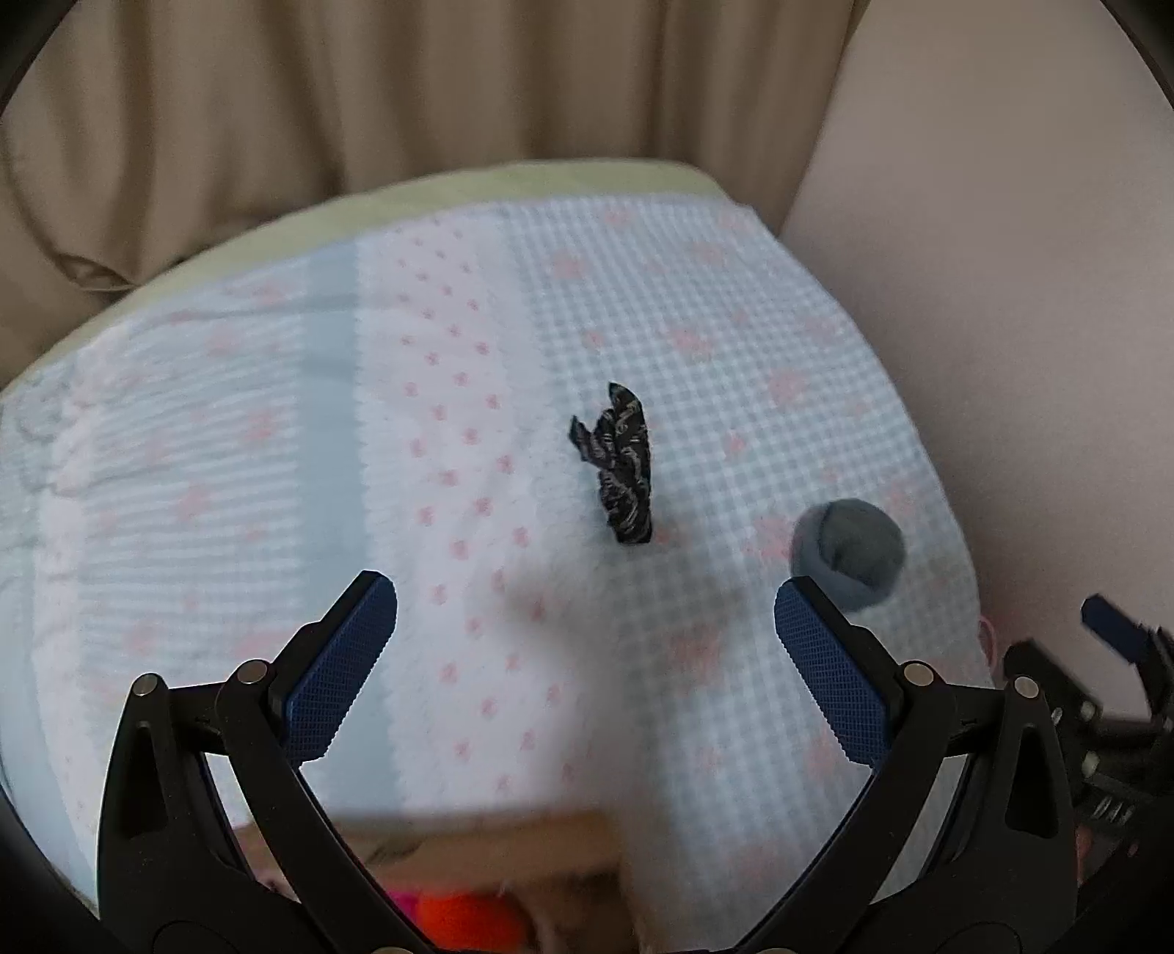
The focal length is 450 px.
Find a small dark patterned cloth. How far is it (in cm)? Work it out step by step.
Location: (618, 466)
Endpoints: (603, 411), (633, 544)
Size in the image = √((633 − 603)² + (544 − 411)²) = 136 px
Real size ≈ 11.2 cm
Distance from the camera = focal length × real size / size in the image = 450 × 11.2 / 136 = 37.1 cm
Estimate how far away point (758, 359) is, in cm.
45.2
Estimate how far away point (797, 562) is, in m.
0.324
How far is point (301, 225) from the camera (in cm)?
51.9
